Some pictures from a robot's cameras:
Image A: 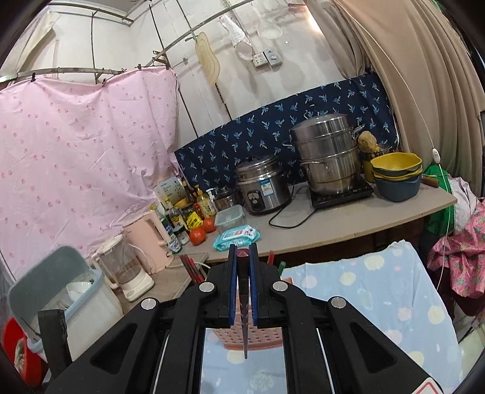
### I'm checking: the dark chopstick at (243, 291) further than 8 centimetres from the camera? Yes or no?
Yes

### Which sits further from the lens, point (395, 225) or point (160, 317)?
Point (395, 225)

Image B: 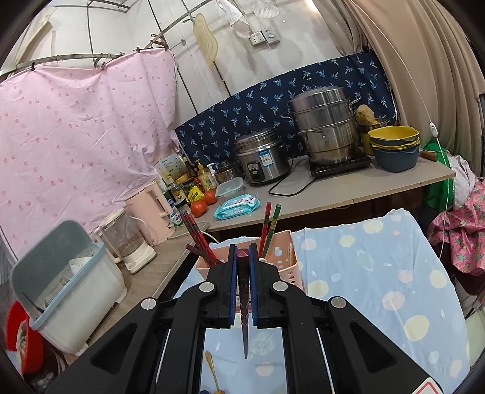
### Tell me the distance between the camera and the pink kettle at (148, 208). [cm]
70.5 centimetres

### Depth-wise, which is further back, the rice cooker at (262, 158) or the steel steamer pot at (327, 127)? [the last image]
The rice cooker

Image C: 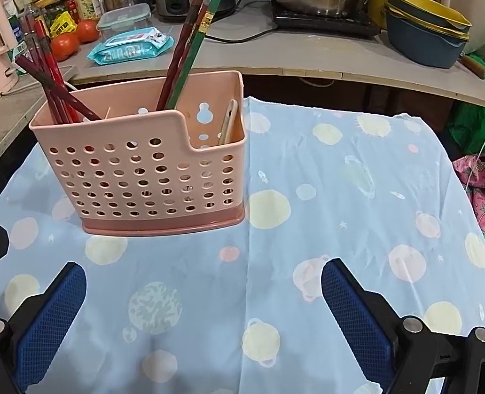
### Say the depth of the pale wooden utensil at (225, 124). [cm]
27.6 centimetres

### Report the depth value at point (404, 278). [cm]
26.1 centimetres

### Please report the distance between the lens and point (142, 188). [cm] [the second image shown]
69.0 centimetres

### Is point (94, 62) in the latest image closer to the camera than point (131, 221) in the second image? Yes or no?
Yes

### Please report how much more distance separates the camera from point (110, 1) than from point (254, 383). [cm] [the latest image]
55.4 centimetres

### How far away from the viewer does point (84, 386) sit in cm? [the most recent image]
19.0 centimetres

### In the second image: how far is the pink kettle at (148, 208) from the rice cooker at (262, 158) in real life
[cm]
55.6 centimetres

